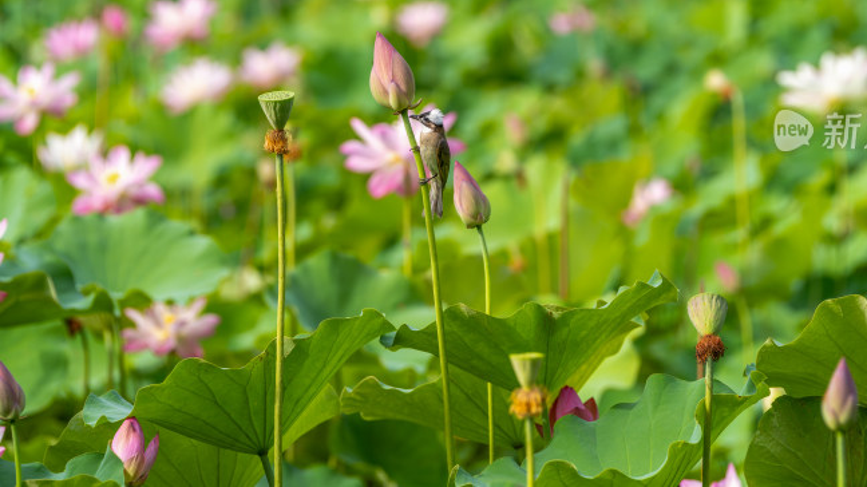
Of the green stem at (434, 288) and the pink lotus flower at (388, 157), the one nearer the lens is the green stem.
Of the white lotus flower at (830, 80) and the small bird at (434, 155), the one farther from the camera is the white lotus flower.
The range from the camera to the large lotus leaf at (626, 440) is 8.0 ft.
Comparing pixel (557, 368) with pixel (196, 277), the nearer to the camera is pixel (557, 368).
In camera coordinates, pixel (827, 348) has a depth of 7.9 ft.
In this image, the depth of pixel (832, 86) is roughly 13.2 ft.
